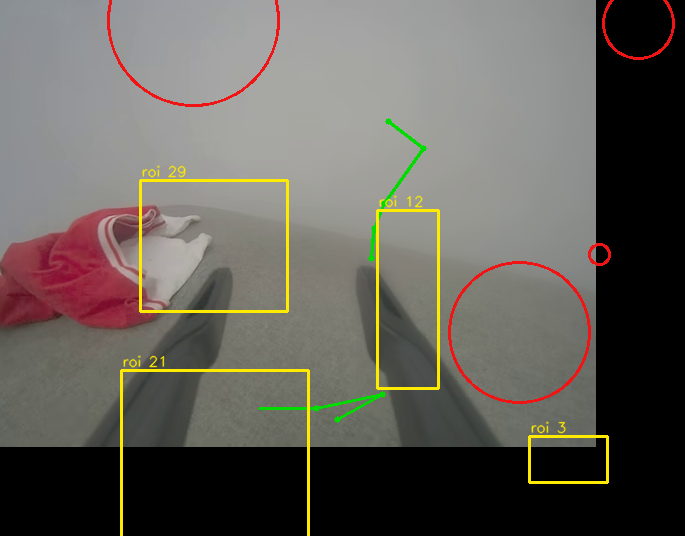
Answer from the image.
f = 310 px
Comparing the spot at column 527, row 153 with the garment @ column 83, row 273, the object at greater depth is the spot at column 527, row 153.
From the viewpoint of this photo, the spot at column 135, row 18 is 50.1 cm away.
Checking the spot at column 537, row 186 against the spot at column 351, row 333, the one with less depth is the spot at column 351, row 333.
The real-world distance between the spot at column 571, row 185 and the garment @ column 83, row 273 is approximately 54.7 cm.
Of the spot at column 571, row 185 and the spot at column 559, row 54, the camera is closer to the spot at column 559, row 54.
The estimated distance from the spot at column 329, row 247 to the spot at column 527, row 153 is 26.7 cm.
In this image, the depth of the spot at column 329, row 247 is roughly 36.1 cm.
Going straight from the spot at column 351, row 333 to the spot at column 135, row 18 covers 60.3 cm.
